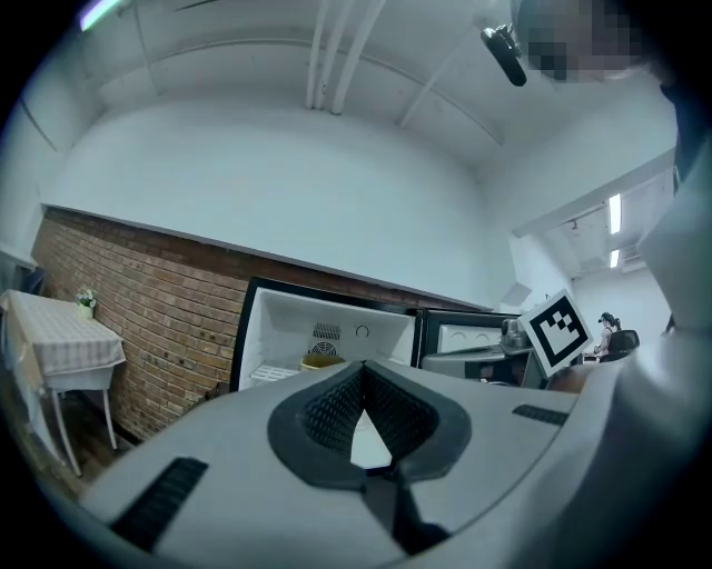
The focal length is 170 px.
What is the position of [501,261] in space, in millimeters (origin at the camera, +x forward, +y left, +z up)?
(1176, -1230, 172)

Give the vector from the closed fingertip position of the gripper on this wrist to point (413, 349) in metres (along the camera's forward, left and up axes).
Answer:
(0.277, -0.130, -0.115)

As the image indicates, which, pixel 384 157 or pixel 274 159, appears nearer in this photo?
pixel 274 159

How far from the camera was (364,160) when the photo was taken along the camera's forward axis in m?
1.053

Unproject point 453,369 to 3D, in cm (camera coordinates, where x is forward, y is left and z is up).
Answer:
(16.6, -11.1, -10.2)

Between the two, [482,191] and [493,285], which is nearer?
[493,285]

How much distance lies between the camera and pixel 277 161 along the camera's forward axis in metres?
0.838

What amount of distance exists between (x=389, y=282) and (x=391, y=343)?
19.19 inches

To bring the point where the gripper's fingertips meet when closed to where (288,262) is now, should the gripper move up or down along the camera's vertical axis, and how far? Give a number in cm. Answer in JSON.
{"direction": "up", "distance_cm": 15.8}

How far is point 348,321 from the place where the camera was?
0.570m

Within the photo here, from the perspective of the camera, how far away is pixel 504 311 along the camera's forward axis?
1.101 meters

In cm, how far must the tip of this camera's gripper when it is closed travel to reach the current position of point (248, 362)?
33.7

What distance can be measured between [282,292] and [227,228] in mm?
662

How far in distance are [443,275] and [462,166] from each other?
5.128 ft

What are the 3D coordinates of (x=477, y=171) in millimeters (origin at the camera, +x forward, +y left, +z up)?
(1608, -1505, 1382)

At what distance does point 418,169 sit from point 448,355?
1544 mm

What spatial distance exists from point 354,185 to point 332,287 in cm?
65.6

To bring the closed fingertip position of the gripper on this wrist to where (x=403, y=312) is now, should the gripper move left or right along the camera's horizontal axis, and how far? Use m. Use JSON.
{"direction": "right", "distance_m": 0.106}

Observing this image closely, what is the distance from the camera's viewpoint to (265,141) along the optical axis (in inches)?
32.90

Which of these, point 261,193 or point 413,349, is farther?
point 261,193

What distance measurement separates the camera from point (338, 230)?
34.51 inches

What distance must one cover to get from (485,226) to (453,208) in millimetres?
482

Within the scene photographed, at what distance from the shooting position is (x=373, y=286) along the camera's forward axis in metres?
1.024

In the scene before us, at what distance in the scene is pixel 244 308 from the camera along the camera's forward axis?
31.2cm

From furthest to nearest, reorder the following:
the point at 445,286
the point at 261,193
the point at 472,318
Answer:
the point at 445,286 → the point at 261,193 → the point at 472,318

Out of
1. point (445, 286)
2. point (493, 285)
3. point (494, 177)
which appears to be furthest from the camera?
point (494, 177)

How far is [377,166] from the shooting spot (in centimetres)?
108.0
